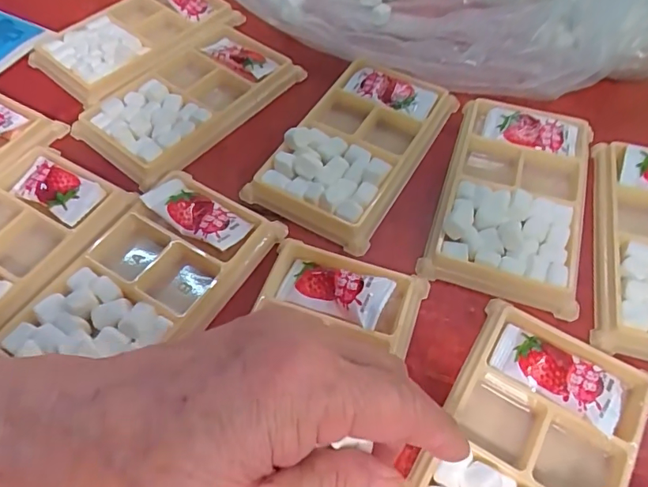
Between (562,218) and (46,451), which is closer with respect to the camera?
(46,451)

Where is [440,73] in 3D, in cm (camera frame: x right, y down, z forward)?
(7.7, -11.2, 32.4)

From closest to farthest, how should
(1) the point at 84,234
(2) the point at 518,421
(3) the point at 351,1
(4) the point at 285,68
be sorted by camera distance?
(2) the point at 518,421
(1) the point at 84,234
(4) the point at 285,68
(3) the point at 351,1

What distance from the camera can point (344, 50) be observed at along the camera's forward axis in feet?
1.124

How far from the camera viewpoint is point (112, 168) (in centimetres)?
30.1

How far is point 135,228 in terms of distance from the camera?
0.265 m

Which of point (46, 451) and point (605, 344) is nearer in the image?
point (46, 451)

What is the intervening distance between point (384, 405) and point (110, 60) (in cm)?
31.2

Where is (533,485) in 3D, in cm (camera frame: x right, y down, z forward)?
(8.3, 9.5, 19.4)

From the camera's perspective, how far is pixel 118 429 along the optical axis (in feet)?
0.415

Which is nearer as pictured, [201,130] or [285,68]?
[201,130]

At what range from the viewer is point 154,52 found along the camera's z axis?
0.353 meters

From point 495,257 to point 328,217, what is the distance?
3.54 inches

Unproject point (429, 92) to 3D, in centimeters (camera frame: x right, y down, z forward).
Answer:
(6.9, -9.8, 32.2)

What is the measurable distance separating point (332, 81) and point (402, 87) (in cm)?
4.7

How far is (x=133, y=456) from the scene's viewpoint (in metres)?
0.123

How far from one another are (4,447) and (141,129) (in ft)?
0.722

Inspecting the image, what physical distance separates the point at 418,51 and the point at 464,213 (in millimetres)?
122

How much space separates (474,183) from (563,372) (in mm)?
112

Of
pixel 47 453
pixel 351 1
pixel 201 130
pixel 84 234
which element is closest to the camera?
pixel 47 453

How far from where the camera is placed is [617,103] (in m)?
0.341

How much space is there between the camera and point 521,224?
0.871 ft

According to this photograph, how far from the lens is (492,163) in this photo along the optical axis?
0.974 ft
